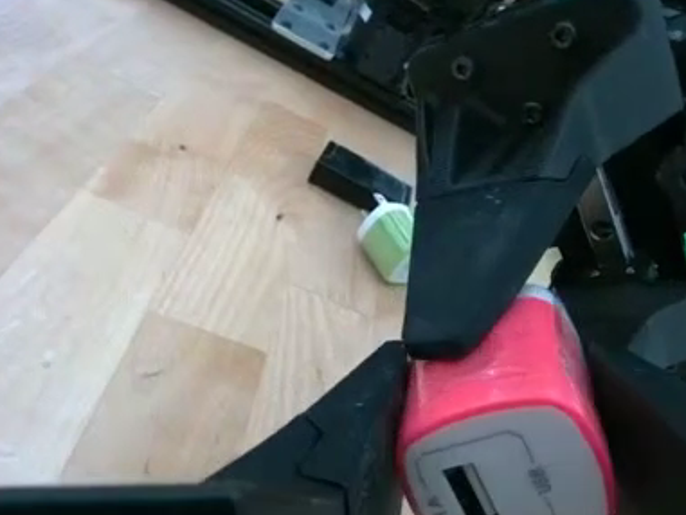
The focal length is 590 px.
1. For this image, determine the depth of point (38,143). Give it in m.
0.276 m
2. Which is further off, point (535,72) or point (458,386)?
Point (535,72)
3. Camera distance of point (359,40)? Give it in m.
0.462 m
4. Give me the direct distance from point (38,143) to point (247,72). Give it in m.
0.175 m
